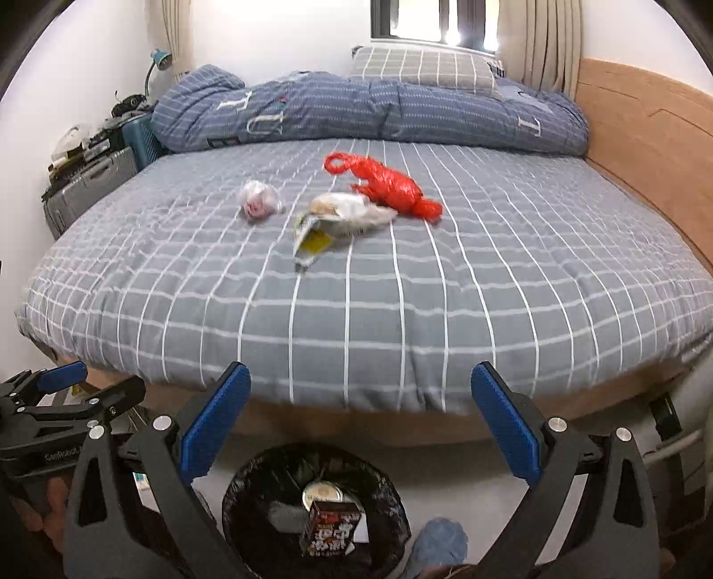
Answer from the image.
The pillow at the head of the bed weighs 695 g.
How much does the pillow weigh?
695 g
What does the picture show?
A gripper with blue pads is in front of a bed with a grey checked sheet and a few crumpled plastic items on it, and a black-lined bin sits on the floor below.
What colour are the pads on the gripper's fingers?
Blue
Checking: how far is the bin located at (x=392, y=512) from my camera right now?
30.6 cm
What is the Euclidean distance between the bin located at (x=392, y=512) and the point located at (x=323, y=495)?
22.0 cm
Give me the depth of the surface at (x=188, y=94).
76.4 cm
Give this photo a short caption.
Gripper facing a bed with litter on it
